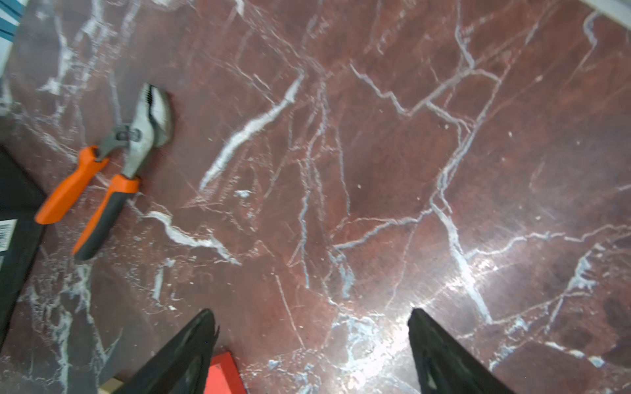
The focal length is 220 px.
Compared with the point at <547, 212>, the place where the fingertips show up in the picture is lower.
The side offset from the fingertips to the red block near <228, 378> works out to 7.2 centimeters to the left.
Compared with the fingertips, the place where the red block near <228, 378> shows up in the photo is lower.
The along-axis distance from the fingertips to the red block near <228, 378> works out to 4.3 centimeters.
